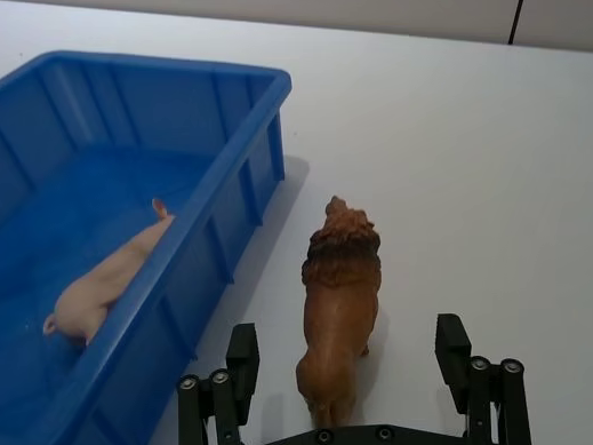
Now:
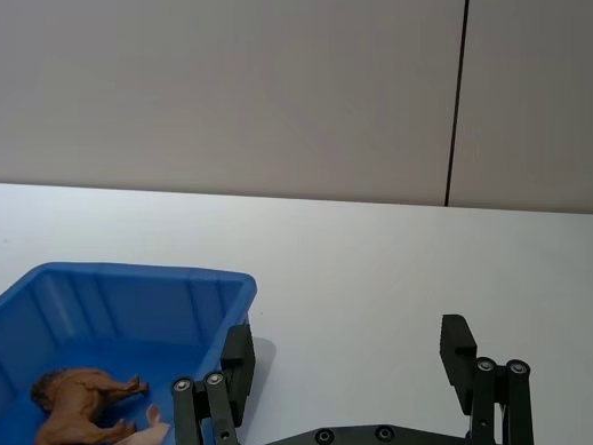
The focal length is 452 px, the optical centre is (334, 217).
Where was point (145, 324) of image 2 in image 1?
[167, 130]
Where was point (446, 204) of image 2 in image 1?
[510, 42]
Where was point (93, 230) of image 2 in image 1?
[112, 49]
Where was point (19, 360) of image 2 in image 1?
[34, 153]
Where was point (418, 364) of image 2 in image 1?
[468, 191]
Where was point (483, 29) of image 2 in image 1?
out of view
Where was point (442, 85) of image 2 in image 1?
out of view
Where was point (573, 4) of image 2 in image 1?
out of view
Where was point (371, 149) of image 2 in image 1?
out of view
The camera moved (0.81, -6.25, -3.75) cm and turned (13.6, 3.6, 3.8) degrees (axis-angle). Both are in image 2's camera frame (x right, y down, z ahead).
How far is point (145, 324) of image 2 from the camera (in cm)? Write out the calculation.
Match in image 1: (167, 130)
Lens distortion: small
With the camera's turn undone = (167, 130) rotated by (-13.6, -3.6, -3.8) degrees = (135, 250)
Parallax in y = 250 − 324 = -74 px
Pixels from centre = 250 − 217 = 33 px
Depth = (focal length × move down − pixels from centre × move ahead) / parallax = (452 × (-6.25) − 33 × (-3.75)) / (-74) = (-2825 − (-123.75)) / (-74) = -2701.25 / (-74) = 36.5 cm
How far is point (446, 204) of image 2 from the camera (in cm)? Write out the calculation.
Match in image 1: (510, 42)
Lens distortion: small
With the camera's turn undone = (510, 42) rotated by (-13.6, -3.6, -3.8) degrees = (461, 150)
Parallax in y = 150 − 204 = -54 px
Pixels from centre = 150 − 217 = -67 px
Depth = (focal length × move down − pixels from centre × move ahead) / parallax = (452 × (-6.25) − (-67) × (-3.75)) / (-54) = (-2825 − 251.25) / (-54) = -3076.25 / (-54) = 57.0 cm
